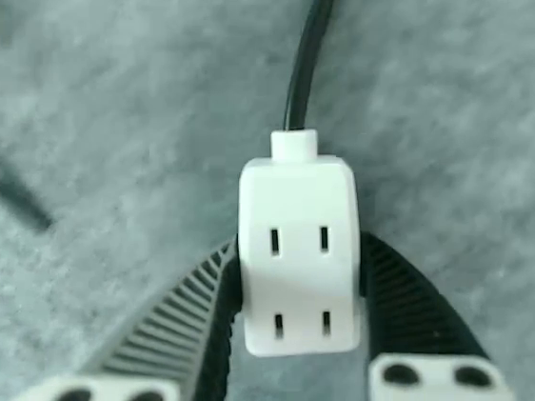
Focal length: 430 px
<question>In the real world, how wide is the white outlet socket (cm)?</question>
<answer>Approx. 2.7 cm.</answer>
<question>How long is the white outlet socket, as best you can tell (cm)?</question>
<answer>Approx. 5.2 cm.</answer>
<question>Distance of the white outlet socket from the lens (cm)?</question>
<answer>Approx. 9.5 cm.</answer>
